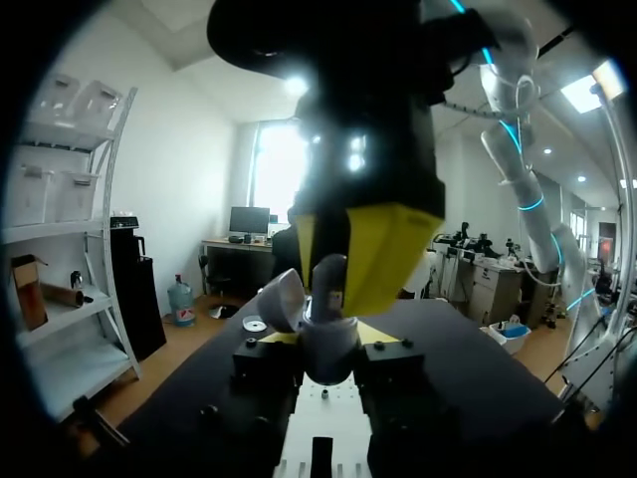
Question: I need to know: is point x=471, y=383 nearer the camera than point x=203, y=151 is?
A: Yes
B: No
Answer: A

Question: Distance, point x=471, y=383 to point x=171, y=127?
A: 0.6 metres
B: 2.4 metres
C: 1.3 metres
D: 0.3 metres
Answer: B

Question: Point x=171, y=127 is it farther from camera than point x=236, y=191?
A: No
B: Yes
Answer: A

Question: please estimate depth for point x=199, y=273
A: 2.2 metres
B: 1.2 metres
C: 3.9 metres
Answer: A

